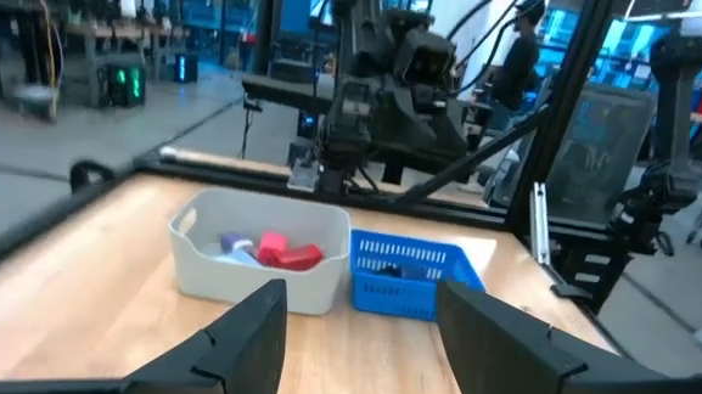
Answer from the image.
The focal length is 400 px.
Whether the red block at pixel (x=299, y=259) is to the gripper's right. Yes or no?
no

How far does the arm still need to advance before the fingertips are even with the red block at pixel (x=299, y=259)?
12.6 in

